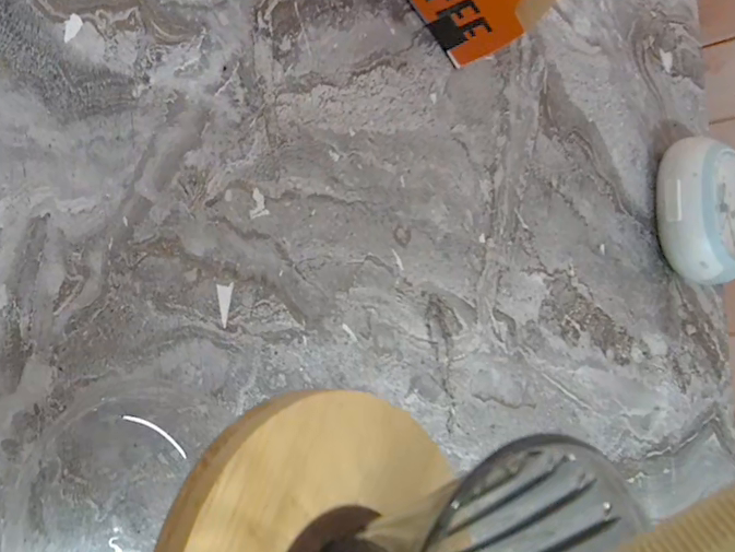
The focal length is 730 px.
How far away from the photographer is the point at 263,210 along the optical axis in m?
0.36

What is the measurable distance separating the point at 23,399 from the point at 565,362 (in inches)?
15.30

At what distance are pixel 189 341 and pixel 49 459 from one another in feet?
0.27

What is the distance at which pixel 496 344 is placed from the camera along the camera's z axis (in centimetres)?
49.9

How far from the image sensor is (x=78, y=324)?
0.915 ft

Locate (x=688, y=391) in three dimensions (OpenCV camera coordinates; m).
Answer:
(0.234, 0.085, 0.690)

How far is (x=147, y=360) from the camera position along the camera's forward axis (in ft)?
1.00

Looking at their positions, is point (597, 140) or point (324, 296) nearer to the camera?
point (324, 296)

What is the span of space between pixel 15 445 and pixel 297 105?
0.21 metres

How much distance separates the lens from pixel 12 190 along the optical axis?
260mm

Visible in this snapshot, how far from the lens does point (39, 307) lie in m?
0.27

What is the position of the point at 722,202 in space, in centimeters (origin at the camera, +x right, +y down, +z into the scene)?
(25.0, -5.2, 67.0)

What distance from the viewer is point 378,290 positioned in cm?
42.0

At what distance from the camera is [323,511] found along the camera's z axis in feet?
0.68

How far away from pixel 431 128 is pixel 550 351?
6.63 inches

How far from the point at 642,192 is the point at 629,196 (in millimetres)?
21

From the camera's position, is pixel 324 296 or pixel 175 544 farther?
pixel 324 296

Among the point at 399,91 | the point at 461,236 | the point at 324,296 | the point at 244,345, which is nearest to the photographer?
the point at 244,345

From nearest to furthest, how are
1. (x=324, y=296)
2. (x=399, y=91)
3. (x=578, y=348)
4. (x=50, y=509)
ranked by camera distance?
(x=50, y=509)
(x=324, y=296)
(x=399, y=91)
(x=578, y=348)

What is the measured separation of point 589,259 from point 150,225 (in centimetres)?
36.8

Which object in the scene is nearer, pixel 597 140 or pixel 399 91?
pixel 399 91

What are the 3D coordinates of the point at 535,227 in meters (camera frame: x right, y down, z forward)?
(0.100, -0.029, 0.543)

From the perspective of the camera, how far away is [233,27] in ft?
1.16
